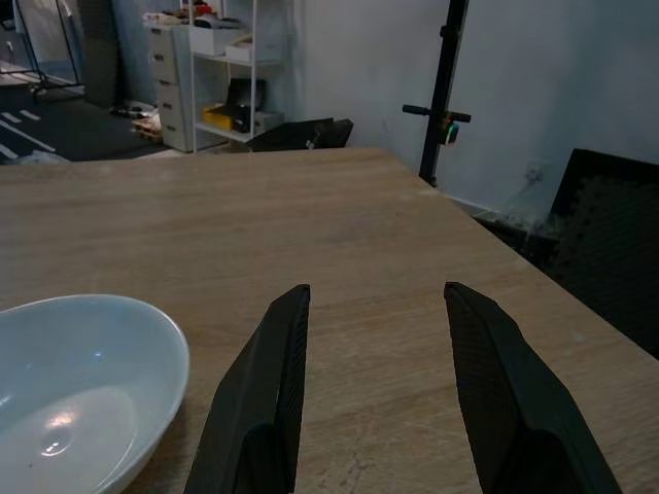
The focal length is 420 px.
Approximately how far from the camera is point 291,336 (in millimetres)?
82

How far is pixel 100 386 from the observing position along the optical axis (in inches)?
9.16

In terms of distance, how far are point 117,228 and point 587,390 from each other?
424 mm

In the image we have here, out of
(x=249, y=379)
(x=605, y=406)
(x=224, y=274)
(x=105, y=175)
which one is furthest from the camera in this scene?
(x=105, y=175)

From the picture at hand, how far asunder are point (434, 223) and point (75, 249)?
0.36m

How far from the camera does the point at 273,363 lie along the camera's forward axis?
0.244 feet

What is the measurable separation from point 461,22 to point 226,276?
115.9 cm

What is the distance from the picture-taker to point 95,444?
0.21 m

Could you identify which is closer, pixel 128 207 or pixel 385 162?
pixel 128 207

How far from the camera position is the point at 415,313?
31.8 centimetres

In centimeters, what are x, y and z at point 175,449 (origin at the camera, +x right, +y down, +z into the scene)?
(-8.2, 10.8, 20.7)

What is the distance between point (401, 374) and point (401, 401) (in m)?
0.02

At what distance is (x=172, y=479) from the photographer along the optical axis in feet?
0.64

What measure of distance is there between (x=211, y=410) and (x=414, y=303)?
0.28 m

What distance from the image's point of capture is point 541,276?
0.38 metres

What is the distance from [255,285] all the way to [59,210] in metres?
0.26

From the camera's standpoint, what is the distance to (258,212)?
0.46m

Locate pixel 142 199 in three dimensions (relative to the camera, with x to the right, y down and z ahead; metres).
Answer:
(-0.225, -0.047, 0.475)

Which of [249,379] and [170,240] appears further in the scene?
[170,240]

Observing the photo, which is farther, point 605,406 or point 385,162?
point 385,162

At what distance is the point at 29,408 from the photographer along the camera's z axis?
21.7 centimetres

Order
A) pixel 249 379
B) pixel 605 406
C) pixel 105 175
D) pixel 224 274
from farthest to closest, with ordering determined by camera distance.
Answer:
pixel 105 175 > pixel 224 274 > pixel 605 406 > pixel 249 379

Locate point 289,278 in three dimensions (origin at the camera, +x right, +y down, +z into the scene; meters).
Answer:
(-0.039, 0.034, 0.351)
